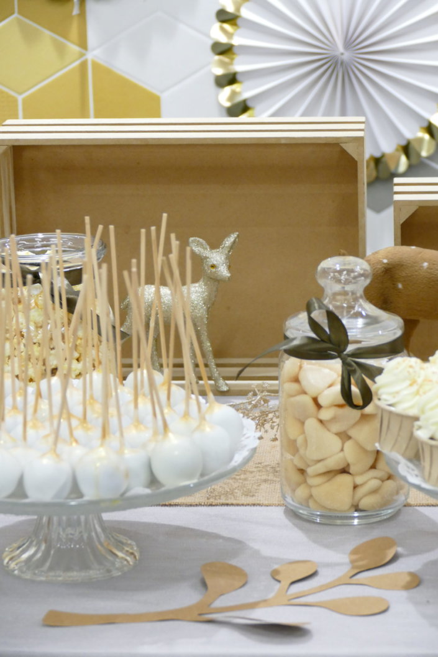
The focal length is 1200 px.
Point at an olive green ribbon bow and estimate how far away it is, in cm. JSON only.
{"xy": [337, 349], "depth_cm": 89.5}
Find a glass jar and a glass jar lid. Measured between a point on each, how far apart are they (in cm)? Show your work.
Glass jar: pixel (325, 417), depth ≈ 90.1 cm
Glass jar lid: pixel (348, 304), depth ≈ 93.7 cm
Difference in the image plane ≈ 8.8 cm
Depth difference = 93.7 − 90.1 = 3.6 cm
Distance = √(difference in the image plane² + depth difference²) = √(8.8² + 3.6²) = 9.5 cm
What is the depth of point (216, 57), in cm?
156.6
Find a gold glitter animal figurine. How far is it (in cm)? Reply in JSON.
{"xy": [197, 301], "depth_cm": 121.1}
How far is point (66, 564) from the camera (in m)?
0.856
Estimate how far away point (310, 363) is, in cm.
92.1
